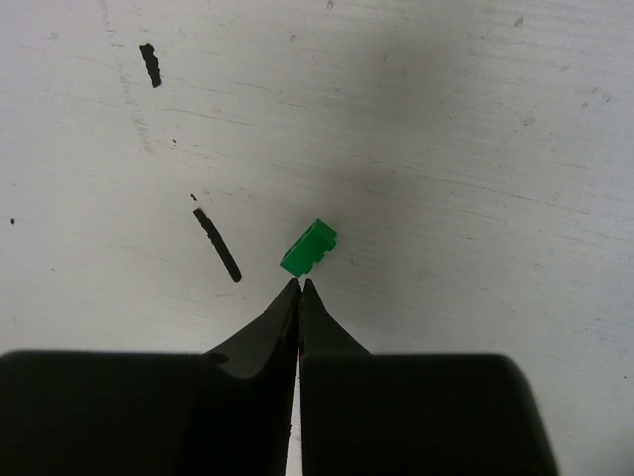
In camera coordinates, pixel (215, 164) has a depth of 147 mm.
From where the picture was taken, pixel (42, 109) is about 152 mm away.
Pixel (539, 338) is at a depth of 155 mm.
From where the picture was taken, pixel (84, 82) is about 141 mm away.
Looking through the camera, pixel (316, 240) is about 148 mm away.
